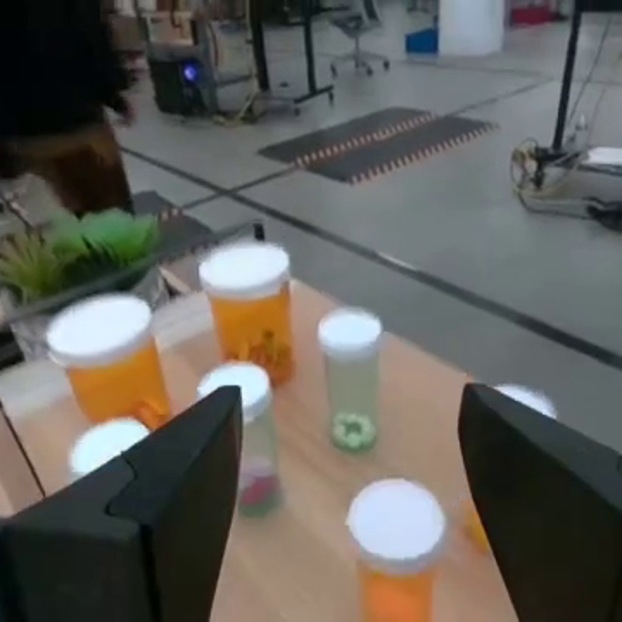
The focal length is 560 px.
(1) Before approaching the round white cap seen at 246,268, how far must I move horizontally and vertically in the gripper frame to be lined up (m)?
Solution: left: 0.039 m / down: 0.021 m
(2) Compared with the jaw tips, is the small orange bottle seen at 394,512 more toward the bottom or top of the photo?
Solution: bottom
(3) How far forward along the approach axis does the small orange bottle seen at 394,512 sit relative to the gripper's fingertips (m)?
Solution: about 0.032 m
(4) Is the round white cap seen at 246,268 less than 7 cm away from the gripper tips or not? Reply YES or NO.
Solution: NO
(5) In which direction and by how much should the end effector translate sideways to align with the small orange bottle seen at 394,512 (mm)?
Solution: right: 15 mm
